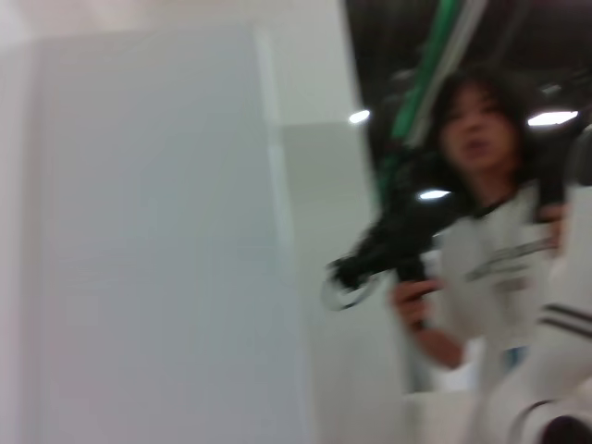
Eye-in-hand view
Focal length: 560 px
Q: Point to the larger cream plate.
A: No larger cream plate in view, so I can't say.
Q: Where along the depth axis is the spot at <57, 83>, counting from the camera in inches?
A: 36.0 inches
